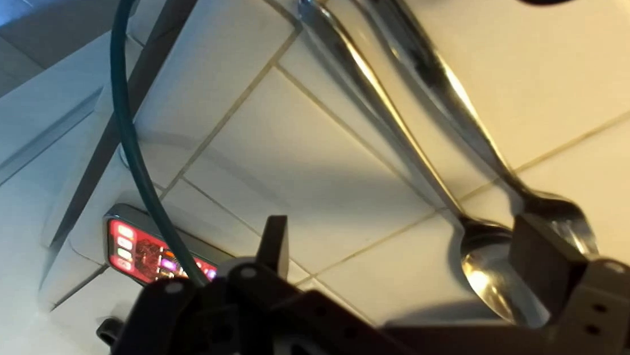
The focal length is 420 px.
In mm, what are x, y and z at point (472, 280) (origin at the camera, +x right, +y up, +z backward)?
(83, -54, -219)

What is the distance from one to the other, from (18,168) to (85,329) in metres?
0.225

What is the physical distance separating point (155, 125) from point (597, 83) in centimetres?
21.1

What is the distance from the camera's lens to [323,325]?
8.6cm

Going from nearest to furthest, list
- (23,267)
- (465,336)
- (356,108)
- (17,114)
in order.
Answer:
(465,336) < (356,108) < (23,267) < (17,114)

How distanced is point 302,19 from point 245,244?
170 mm

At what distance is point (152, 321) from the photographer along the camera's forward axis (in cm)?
9.5

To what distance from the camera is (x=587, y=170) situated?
6.70 inches

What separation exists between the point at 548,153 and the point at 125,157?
0.239 metres

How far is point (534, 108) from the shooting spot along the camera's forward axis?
160 mm

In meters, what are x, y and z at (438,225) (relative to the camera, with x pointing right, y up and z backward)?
(0.065, -0.025, -0.217)

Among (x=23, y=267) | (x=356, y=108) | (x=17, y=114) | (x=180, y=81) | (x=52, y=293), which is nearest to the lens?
(x=356, y=108)

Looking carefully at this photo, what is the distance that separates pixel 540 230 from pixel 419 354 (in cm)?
7.9

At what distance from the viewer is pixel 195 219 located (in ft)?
0.938

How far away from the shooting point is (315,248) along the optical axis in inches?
10.42

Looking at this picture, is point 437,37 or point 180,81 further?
point 180,81

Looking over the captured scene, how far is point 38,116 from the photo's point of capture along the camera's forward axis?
0.589 meters

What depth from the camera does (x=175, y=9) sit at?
24.5 centimetres

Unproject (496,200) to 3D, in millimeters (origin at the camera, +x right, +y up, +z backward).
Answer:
(86, -11, -194)

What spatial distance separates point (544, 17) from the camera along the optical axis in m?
0.139

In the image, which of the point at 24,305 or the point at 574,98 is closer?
the point at 574,98

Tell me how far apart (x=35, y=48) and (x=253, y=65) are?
173.2cm

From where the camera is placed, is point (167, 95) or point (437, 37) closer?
point (437, 37)
